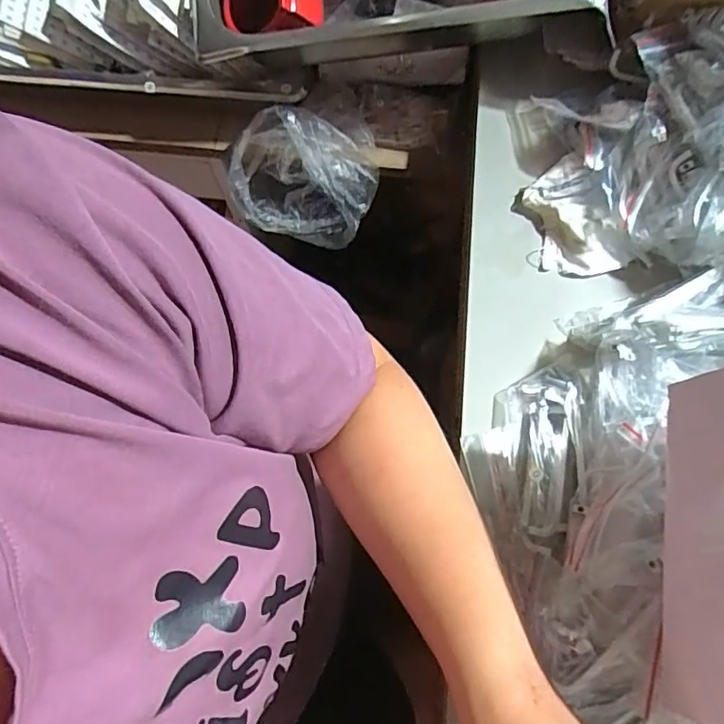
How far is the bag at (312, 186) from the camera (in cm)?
57.4
